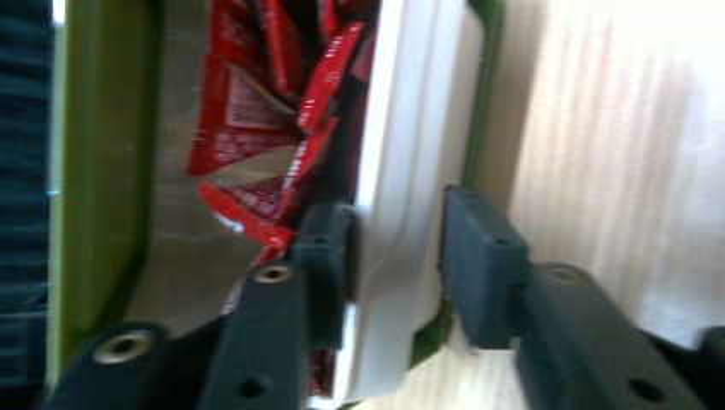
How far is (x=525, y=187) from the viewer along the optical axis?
0.124 metres

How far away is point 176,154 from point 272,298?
0.155 m

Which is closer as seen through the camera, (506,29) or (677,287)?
(677,287)

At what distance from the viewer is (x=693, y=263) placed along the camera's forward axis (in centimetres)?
8.1

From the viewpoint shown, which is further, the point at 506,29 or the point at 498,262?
the point at 506,29

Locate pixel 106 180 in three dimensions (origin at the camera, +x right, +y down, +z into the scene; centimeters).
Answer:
(-6.7, -0.7, 9.7)

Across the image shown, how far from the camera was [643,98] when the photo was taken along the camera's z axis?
92mm

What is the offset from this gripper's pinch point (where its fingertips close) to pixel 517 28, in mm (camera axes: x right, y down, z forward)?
(45, -70, 17)

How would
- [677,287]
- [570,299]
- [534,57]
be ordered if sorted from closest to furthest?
[570,299] < [677,287] < [534,57]

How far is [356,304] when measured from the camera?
0.285ft

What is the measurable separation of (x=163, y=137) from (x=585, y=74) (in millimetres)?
186

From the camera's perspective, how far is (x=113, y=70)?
0.096m

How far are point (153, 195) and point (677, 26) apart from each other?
211mm

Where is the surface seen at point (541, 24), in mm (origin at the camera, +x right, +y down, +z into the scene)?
(59, -60, 121)

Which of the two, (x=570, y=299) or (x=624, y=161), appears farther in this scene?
(x=624, y=161)

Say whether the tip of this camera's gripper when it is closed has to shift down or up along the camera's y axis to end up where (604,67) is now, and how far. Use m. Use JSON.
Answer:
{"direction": "up", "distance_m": 0.045}

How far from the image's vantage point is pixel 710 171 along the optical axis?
79 millimetres

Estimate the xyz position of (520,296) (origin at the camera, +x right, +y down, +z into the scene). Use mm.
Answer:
(29, 17, 68)

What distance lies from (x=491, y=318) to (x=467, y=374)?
85 mm

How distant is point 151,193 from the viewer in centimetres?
18.8

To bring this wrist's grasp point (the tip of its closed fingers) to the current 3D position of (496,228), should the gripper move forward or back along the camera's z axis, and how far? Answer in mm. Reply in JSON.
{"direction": "back", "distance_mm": 37}

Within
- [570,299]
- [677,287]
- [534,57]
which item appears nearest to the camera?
[570,299]

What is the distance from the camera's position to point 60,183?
9.3cm

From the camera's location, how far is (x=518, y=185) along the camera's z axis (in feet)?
0.415

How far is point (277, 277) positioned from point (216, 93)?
54 mm

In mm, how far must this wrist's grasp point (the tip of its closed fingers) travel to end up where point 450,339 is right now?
68

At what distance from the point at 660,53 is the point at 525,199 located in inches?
2.05
